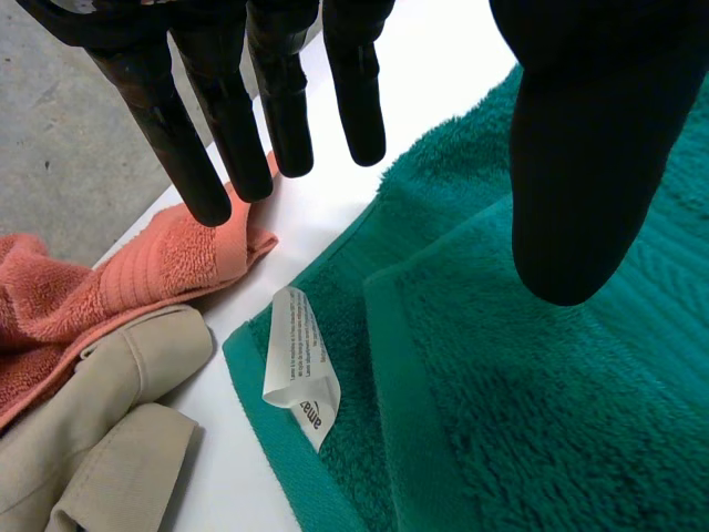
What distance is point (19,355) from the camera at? 239mm or so.
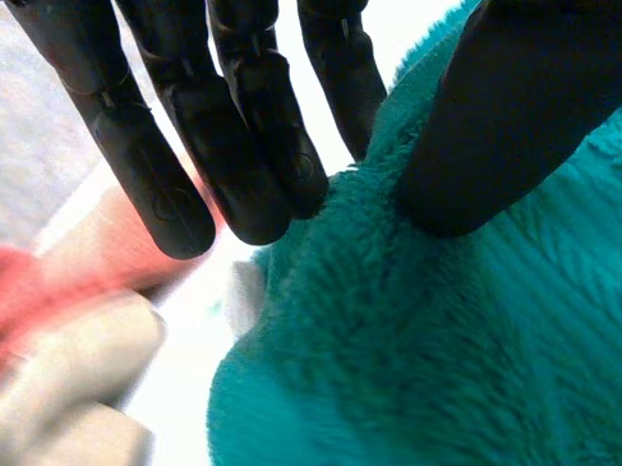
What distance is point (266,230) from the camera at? 121mm or so.
